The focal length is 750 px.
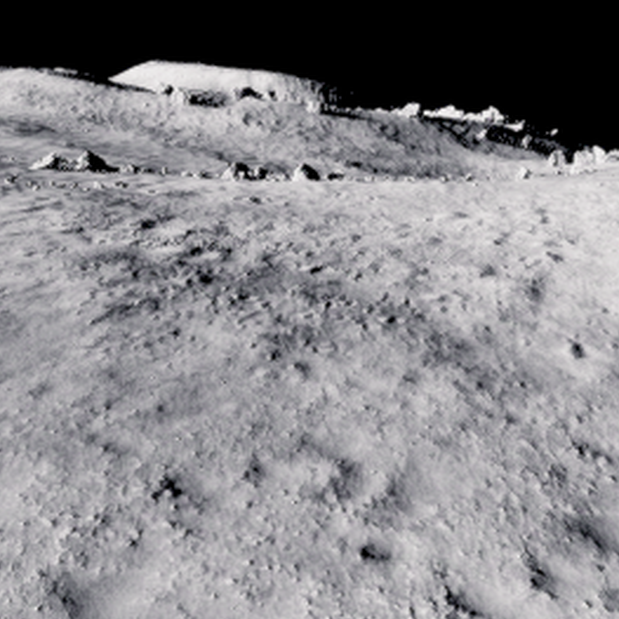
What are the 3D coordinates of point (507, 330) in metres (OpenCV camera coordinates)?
(4.17, 0.42, 15.66)

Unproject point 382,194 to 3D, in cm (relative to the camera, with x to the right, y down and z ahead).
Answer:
(376, -530, 3817)

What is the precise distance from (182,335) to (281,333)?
1.83m

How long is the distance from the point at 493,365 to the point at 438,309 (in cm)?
358

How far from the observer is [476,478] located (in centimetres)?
985

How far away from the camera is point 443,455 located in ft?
34.5

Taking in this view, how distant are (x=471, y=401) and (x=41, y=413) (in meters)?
6.45

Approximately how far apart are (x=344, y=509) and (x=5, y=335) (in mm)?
8065

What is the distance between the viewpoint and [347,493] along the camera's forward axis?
31.7 ft

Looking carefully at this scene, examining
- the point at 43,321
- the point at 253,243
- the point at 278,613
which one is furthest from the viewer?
the point at 253,243

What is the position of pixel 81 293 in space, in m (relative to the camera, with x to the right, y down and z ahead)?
(-4.62, -0.16, 17.65)

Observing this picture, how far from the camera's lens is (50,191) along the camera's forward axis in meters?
36.9

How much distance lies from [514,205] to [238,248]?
1305cm

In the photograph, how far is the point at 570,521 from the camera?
28.9ft

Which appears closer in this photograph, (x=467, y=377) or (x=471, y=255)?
(x=467, y=377)

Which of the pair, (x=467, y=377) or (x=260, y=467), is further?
(x=467, y=377)

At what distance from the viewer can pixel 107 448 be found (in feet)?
35.2

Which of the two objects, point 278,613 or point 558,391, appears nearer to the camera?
point 278,613

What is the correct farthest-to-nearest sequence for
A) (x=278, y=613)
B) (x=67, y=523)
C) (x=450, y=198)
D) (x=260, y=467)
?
(x=450, y=198) → (x=260, y=467) → (x=67, y=523) → (x=278, y=613)

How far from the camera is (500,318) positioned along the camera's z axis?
16.4m

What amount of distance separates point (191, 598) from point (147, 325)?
28.0ft

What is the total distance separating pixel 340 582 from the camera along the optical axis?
25.9ft

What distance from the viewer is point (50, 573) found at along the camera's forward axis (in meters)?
8.19
